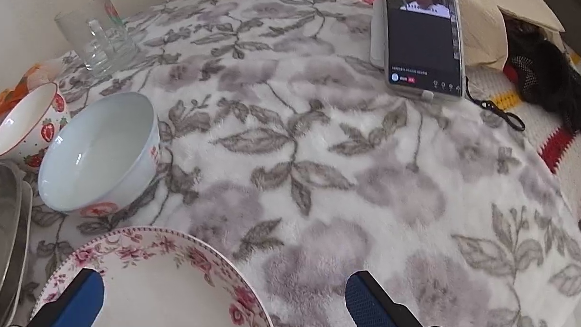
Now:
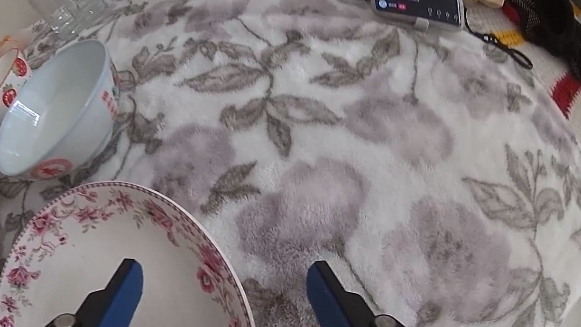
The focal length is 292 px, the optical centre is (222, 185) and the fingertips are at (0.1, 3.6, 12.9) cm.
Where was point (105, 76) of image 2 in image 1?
[154, 133]
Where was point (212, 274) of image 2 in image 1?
[243, 310]
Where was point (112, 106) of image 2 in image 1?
[157, 159]
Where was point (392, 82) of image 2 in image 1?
[398, 151]
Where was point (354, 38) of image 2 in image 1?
[368, 109]
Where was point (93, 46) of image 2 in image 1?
[139, 100]
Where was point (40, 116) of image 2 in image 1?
[81, 155]
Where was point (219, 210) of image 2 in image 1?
[248, 257]
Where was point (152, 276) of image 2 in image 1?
[188, 310]
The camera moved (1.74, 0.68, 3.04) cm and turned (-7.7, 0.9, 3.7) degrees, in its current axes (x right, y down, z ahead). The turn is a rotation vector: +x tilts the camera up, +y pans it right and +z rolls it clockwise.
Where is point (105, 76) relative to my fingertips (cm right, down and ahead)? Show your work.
Same point in image 1: (154, 133)
Lens distortion: too large to triangulate
Depth by eye ≈ 15.3 cm
Right of the camera ≈ -6.9 cm
Down from the camera ≈ -6.4 cm
From the fingertips = (right, down, depth) - fingertips = (-6.9, -6.4, 15.3) - (0.1, 3.6, 12.9) = (-7.0, -10.0, 2.4) cm
Would closing now pinch that exact spot? no
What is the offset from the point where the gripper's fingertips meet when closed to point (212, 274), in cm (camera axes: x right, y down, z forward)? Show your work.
Same point in image 1: (243, 310)
Lens distortion: too large to triangulate
Depth by eye ≈ 12.7 cm
Right of the camera = (x - centre x) × depth / focal length = (212 - 222) × 12.7 / 292 = -0.4 cm
Down from the camera = (y - centre y) × depth / focal length = (274 - 185) × 12.7 / 292 = 3.9 cm
From the fingertips = (right, down, depth) - fingertips = (-0.4, 3.9, 12.7) - (0.1, 3.6, 12.9) = (-0.5, 0.3, -0.2) cm
Would closing now pinch that exact spot? yes
